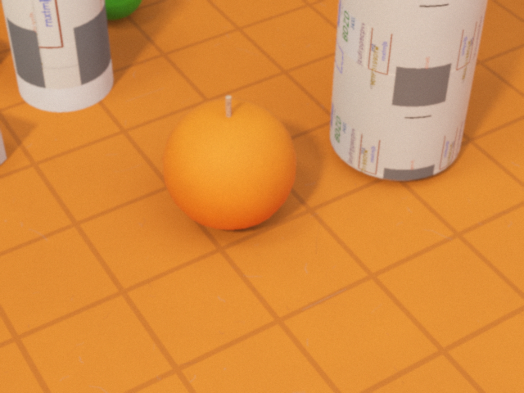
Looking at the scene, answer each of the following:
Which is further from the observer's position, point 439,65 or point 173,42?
point 173,42

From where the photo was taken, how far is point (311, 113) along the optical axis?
53.6 centimetres

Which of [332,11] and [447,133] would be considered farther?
[332,11]

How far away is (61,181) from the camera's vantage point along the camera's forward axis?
0.50 m

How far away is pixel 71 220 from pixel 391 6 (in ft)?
0.58

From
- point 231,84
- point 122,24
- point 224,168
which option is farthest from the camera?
point 122,24

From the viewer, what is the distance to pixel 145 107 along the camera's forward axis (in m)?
0.54

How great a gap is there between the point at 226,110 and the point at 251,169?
0.03 metres

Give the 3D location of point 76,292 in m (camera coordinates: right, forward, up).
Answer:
(-0.080, 0.444, -0.042)

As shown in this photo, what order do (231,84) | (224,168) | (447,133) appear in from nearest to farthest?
(224,168), (447,133), (231,84)

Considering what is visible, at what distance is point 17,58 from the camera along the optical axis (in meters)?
0.52

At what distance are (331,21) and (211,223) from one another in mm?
197

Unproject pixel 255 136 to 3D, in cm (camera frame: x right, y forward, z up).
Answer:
(-0.3, 44.0, 2.6)

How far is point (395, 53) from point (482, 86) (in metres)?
0.13

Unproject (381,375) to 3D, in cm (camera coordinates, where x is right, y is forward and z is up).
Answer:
(4.8, 41.3, -7.2)

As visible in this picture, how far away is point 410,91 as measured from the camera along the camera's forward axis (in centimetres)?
45.4

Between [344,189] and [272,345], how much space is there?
0.10m

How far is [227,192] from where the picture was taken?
0.44m

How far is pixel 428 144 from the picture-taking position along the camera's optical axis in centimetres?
47.7

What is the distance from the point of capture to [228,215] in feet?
1.46

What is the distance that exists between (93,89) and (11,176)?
0.07 meters

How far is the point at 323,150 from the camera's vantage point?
1.689ft
